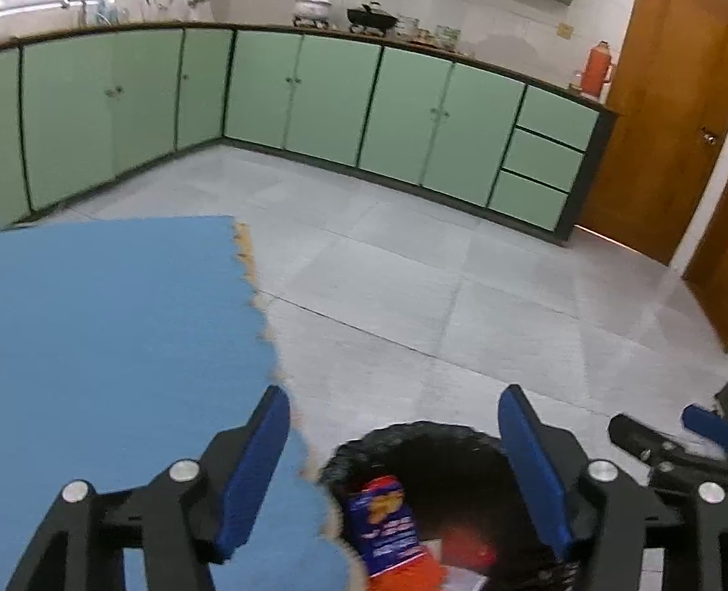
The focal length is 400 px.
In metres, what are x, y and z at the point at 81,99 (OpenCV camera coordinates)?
(-1.213, -0.818, 1.222)

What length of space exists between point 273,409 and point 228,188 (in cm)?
188.0

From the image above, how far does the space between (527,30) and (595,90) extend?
2.059ft

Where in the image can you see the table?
[34,338]

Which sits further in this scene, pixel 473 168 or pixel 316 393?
pixel 473 168

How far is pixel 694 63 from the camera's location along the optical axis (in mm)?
1517

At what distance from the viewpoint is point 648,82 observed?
1729 mm

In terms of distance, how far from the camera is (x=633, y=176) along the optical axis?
6.766 ft

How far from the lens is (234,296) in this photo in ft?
1.026

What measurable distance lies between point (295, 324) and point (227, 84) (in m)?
1.841

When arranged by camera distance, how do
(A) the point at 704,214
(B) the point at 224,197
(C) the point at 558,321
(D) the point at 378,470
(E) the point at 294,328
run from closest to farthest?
(D) the point at 378,470, (E) the point at 294,328, (C) the point at 558,321, (B) the point at 224,197, (A) the point at 704,214

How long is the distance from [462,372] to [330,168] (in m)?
1.552

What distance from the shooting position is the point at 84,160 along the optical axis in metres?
1.384

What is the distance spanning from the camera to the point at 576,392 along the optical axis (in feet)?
3.464

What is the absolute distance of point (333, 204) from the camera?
5.988 ft

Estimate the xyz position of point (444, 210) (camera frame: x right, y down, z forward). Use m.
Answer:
(0.414, -0.443, 2.016)

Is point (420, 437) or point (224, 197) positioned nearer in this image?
point (420, 437)

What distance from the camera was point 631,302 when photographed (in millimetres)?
1619
